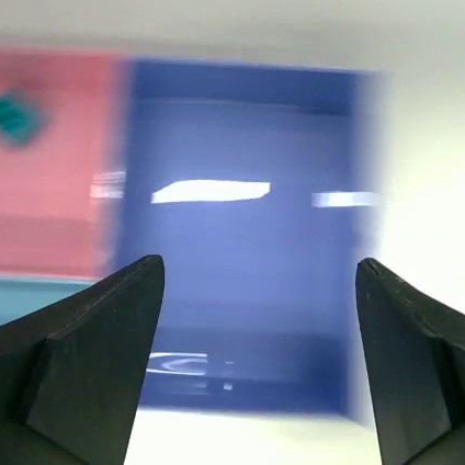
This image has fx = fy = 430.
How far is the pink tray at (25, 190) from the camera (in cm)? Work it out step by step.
Real span ~ 16.7 cm
Opposite edges: (16, 274), (27, 49)
Apparent span = sqrt((27 - 16)**2 + (274 - 49)**2) = 225 px
Depth = focal length * real span / apparent span = 430 * 16.7 / 225 = 31.9 cm
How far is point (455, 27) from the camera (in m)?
0.360
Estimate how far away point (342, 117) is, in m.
0.346
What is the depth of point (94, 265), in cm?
33.3
